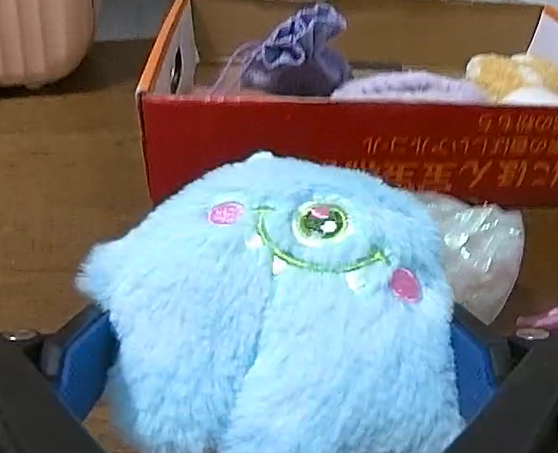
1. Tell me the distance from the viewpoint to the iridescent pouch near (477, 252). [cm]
23.9
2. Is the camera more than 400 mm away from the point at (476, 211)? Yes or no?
no
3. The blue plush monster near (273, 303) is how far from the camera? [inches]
5.0
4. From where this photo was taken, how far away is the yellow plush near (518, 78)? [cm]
38.4
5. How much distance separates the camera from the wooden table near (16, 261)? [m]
0.307
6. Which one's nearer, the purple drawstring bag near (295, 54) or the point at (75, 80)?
purple drawstring bag near (295, 54)
